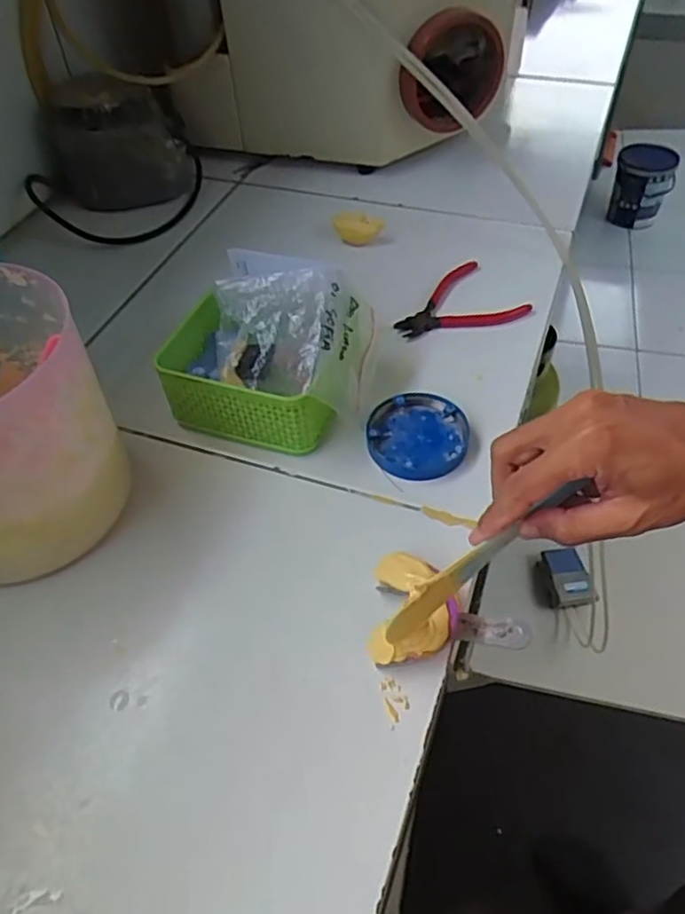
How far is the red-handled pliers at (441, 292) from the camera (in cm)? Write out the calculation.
Edge pixels: (393, 327), (532, 305)
Real span across the line of sight ≈ 13.3 cm
Apparent span = √((532 − 393)² + (327 − 305)²) = 141 px
Focal length ≈ 660 px
Depth = focal length × real span / apparent span = 660 × 13.3 / 141 = 62.3 cm
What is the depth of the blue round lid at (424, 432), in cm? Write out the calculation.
Edge pixels: (366, 437), (470, 437)
Real span across the line of sight ≈ 8.2 cm
Apparent span = 470 − 366 = 104 px
Depth = focal length × real span / apparent span = 660 × 8.2 / 104 = 52.0 cm
